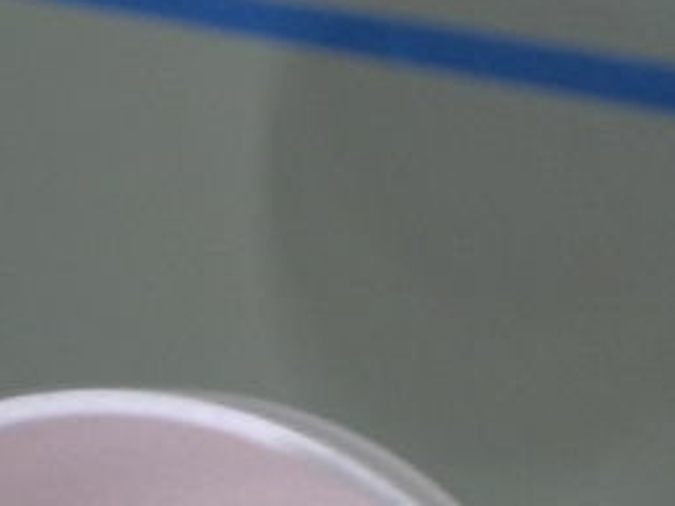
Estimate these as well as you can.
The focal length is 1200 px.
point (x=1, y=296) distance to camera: 337 mm.
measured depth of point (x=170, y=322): 311 mm.
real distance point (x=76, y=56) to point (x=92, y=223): 43 mm.
